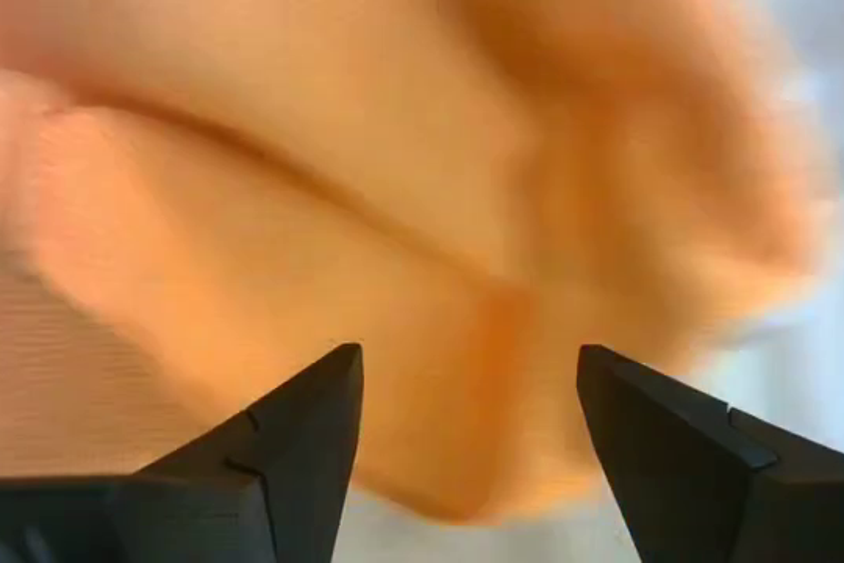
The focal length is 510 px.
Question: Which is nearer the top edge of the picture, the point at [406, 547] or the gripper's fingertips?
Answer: the gripper's fingertips

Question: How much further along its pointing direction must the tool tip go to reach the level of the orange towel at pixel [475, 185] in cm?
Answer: 7

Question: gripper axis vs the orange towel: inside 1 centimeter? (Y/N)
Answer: N

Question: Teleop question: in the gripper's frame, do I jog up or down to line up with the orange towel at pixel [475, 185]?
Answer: up

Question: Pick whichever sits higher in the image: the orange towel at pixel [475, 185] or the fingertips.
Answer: the orange towel at pixel [475, 185]

